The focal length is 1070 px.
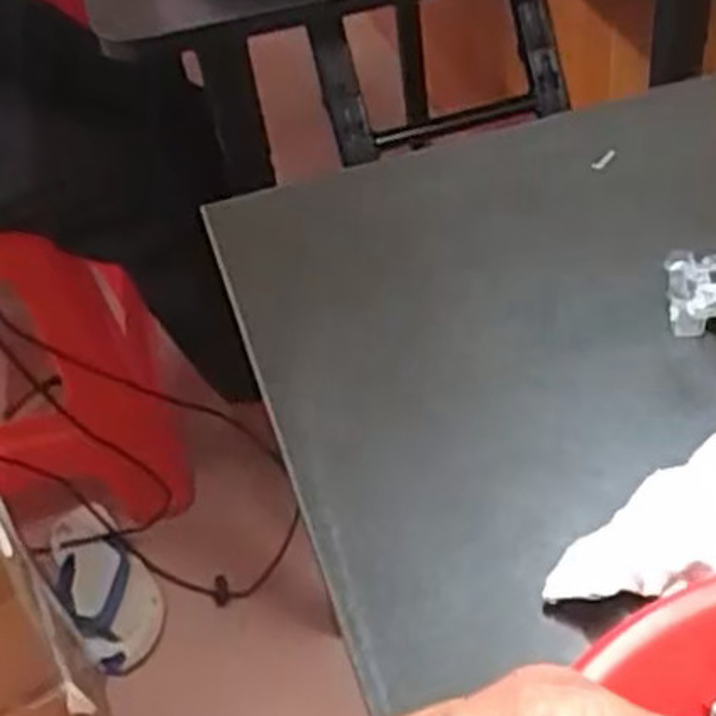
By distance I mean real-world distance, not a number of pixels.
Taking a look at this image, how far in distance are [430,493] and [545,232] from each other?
0.162m

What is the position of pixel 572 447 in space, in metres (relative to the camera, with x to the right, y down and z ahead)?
(0.079, 0.032, 0.388)

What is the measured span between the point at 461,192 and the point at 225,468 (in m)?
0.763

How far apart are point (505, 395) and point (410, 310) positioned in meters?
0.065

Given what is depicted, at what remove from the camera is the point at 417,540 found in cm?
36.5

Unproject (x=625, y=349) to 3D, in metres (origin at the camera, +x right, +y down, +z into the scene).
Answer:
(0.107, -0.004, 0.421)

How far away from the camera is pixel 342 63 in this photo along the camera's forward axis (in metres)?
0.776

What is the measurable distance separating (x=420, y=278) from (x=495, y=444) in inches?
4.12

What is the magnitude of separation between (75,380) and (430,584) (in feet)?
2.578

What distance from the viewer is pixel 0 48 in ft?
3.267

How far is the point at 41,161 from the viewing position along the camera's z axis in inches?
37.70

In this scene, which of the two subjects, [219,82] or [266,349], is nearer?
[266,349]

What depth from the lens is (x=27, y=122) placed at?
0.964m

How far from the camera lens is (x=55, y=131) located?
3.117 feet

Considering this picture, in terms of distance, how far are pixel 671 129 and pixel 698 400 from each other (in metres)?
0.177

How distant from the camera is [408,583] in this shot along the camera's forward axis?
1.151ft

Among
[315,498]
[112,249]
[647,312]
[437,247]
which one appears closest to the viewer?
[315,498]

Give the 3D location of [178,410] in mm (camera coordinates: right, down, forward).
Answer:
(-191, 55, 1191)

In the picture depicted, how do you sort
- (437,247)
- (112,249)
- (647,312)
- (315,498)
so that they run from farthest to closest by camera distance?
(112,249), (437,247), (647,312), (315,498)

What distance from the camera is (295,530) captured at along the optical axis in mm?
1225

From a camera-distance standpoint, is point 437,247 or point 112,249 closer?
point 437,247

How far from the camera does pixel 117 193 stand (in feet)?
3.036
